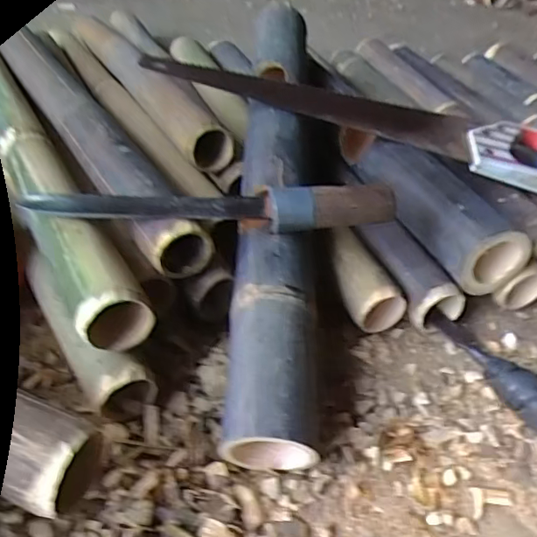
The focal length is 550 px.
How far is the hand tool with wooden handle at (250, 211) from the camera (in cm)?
48.2
